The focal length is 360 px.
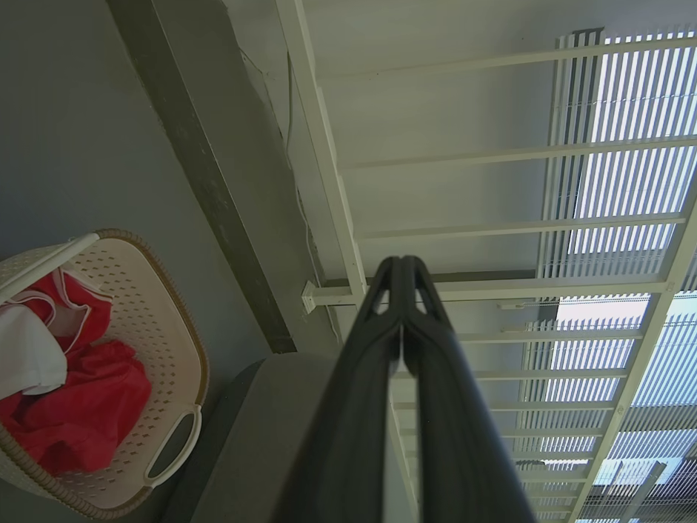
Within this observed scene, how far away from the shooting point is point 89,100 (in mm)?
528

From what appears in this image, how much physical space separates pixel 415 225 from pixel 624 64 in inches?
26.69

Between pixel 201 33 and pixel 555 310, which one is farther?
pixel 555 310

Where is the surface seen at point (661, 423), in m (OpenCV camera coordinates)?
(1.313, 0.691, 1.373)

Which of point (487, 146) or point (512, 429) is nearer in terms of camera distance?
point (487, 146)

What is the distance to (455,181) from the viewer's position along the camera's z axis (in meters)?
1.031

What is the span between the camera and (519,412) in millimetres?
1323

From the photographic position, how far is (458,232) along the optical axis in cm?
85.5

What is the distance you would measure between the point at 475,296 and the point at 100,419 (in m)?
0.839

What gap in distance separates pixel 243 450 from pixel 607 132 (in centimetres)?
97.6

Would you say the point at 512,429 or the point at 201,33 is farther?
the point at 512,429

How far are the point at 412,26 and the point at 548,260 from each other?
705mm

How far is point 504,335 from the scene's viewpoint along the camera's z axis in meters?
1.084

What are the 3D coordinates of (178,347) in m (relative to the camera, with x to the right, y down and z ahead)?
(-0.240, 0.121, 0.543)

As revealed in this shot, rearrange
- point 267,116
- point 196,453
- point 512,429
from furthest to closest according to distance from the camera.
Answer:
1. point 512,429
2. point 267,116
3. point 196,453

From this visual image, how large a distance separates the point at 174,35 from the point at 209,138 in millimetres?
172

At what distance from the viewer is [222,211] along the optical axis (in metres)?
0.776

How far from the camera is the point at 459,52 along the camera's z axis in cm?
80.8

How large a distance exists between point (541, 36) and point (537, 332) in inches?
32.55

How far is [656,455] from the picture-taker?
4.961 feet

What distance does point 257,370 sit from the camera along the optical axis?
759 millimetres

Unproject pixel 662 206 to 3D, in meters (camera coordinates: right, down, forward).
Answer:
(0.774, -0.135, 0.795)

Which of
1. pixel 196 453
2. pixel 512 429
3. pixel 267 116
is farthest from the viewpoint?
pixel 512 429
